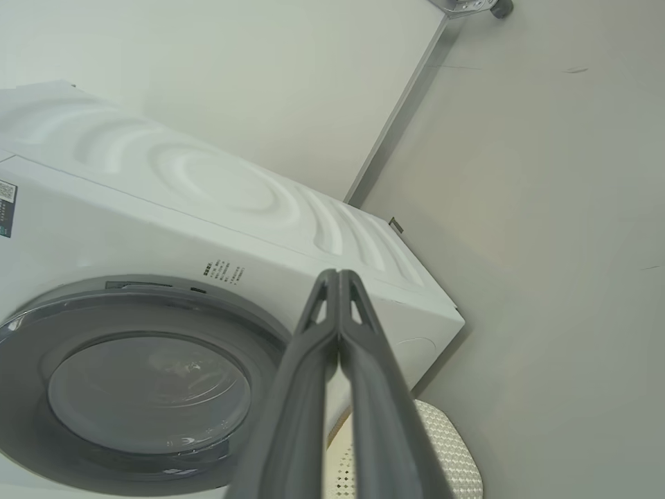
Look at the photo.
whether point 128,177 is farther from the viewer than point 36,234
Yes.
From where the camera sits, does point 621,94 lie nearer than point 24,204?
No.
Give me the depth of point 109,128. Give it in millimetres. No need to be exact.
Roughly 518mm.
